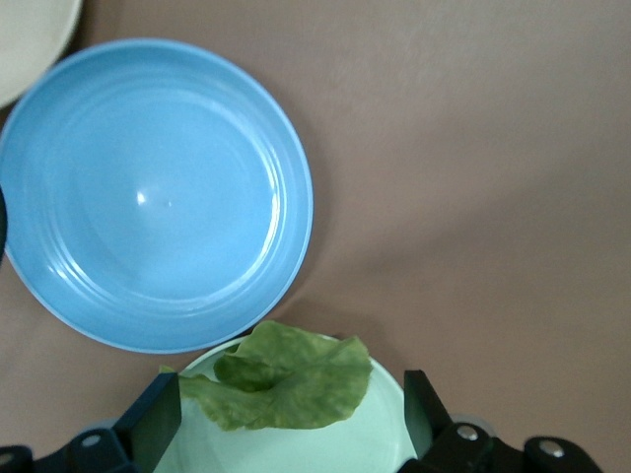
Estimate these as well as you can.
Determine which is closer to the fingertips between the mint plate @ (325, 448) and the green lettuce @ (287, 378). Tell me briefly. The answer is the green lettuce.
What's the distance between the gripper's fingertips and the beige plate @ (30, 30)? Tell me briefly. 26.4 cm in a straight line.
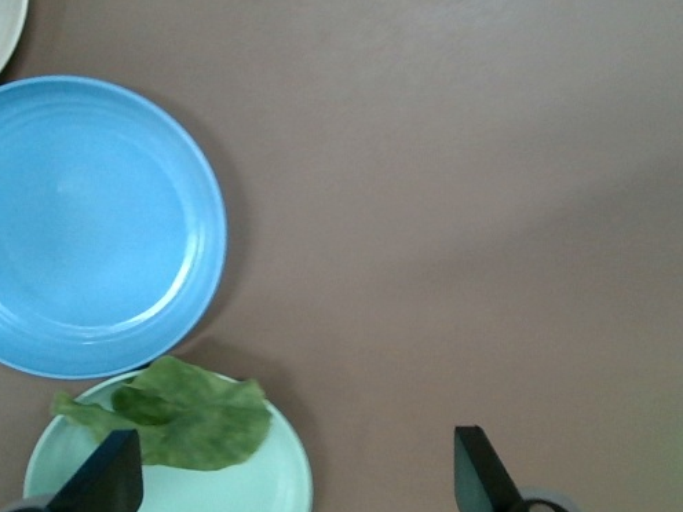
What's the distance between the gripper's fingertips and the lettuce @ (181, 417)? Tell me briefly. 23.9 cm in a straight line.
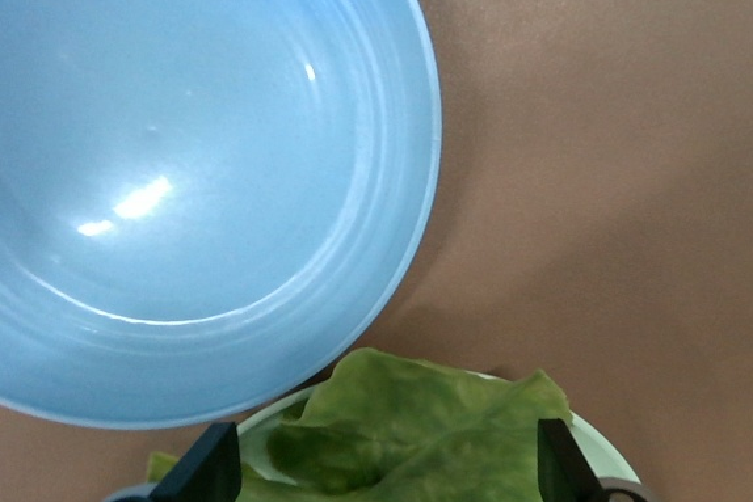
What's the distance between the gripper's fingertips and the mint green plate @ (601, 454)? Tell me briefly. 7.8 cm in a straight line.
